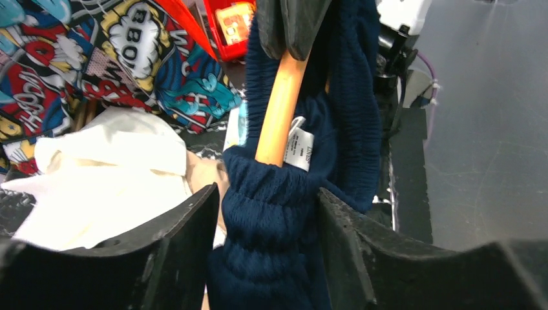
Q1. Any idea how far the point at column 239, row 294 is from the point at column 454, row 114 in cm? Digits only.
A1. 53.3

Q2. Which lies at the greater depth: the point at column 322, row 246 or the point at column 446, row 19?
A2. point at column 446, row 19

Q3. How much further from the lens than the point at column 347, row 212 is the point at column 454, row 114 in cm? Digits only.
A3. 39.1

Q4. Between the point at column 495, row 40 and the point at column 93, row 290, what's closest to the camera?
A4. point at column 93, row 290

